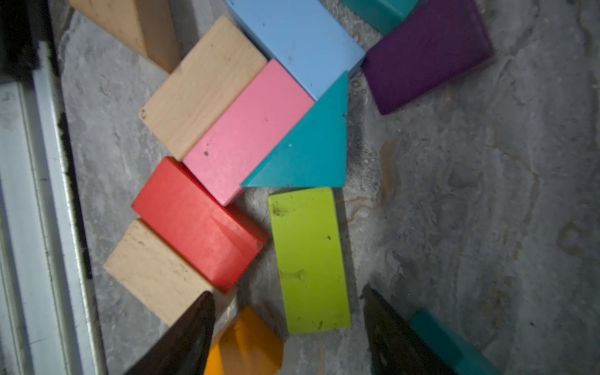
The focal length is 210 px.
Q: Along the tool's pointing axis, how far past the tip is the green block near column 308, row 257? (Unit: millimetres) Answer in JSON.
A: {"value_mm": 7}
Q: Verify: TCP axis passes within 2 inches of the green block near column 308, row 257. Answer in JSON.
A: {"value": true}
